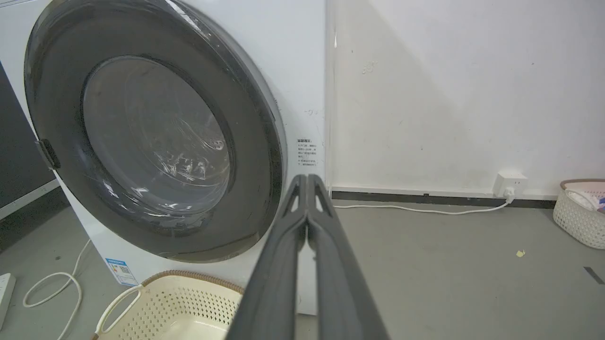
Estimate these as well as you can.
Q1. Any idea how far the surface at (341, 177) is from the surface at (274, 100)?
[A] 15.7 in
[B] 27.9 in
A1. B

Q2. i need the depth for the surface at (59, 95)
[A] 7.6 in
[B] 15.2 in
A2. B

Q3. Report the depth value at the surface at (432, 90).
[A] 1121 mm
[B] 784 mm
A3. B

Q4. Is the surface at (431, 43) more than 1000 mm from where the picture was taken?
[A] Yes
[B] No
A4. B

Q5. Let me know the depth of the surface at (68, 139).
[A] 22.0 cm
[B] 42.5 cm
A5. B

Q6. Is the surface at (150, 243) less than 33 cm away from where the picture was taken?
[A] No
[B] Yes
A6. A

